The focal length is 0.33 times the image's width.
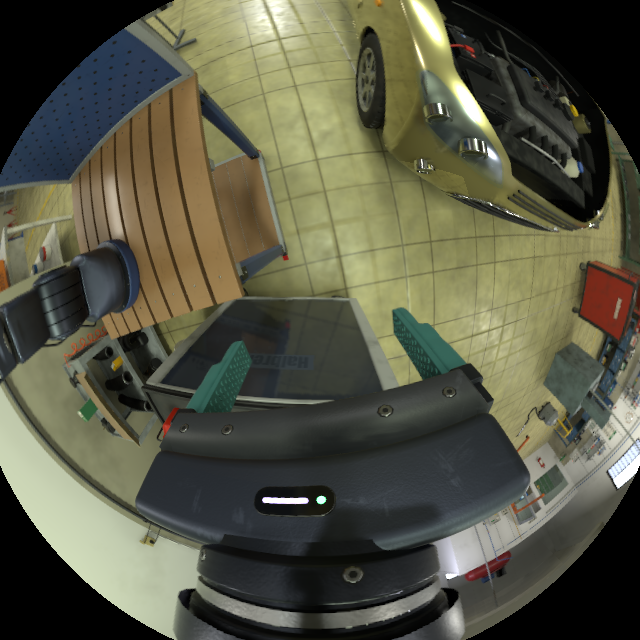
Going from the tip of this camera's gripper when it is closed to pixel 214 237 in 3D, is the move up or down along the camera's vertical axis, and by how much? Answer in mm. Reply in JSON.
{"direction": "up", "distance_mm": 178}

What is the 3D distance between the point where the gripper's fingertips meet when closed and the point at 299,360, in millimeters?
493

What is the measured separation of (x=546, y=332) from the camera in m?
1.46

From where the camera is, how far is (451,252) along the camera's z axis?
46.16 inches

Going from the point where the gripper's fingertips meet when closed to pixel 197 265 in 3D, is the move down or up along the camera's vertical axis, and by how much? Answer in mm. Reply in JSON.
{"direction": "up", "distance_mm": 129}

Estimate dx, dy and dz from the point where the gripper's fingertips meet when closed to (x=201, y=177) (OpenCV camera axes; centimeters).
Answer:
(-23.7, -30.0, 16.0)

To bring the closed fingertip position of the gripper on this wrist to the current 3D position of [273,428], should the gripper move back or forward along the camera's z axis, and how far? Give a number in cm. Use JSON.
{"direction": "back", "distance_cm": 9.5}

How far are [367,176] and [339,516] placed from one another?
1322 mm

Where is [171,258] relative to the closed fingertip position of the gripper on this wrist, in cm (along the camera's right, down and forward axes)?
(-33.2, -15.1, 22.9)

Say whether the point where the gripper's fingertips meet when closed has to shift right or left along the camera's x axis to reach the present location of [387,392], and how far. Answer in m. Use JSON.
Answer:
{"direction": "right", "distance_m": 0.023}

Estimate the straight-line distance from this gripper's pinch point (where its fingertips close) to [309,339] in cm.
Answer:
60.1

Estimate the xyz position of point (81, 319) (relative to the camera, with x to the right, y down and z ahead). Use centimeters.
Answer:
(-48.7, -0.1, 23.3)

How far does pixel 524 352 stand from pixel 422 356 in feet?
8.79

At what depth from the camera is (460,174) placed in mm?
505

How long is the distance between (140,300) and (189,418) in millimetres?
558

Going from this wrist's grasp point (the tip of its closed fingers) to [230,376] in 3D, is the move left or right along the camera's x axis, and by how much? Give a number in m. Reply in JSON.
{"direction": "left", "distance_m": 0.055}

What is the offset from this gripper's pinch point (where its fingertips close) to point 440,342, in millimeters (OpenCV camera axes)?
(63, -1, -57)

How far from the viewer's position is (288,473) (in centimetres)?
4.2

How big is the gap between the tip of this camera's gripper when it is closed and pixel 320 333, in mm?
641

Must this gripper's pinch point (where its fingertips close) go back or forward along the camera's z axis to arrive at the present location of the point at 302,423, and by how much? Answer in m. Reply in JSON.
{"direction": "back", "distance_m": 0.095}
